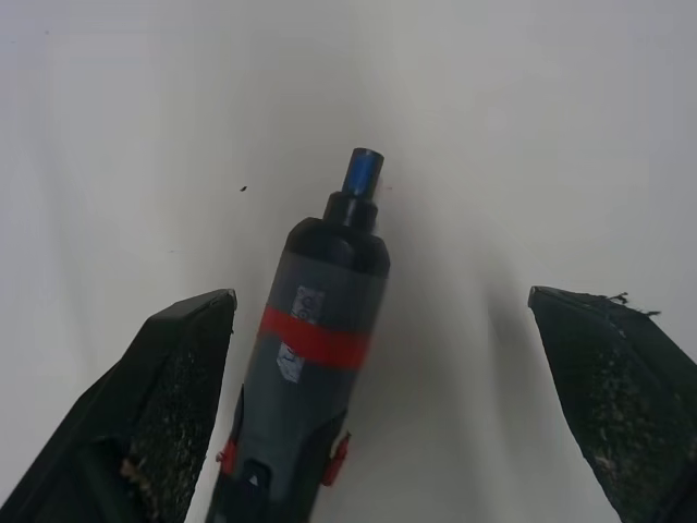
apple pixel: no apple in this image
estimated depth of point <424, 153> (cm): 14.5
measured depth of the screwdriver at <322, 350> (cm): 11.4
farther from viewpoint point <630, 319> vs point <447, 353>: point <447, 353>
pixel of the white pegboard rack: not in view
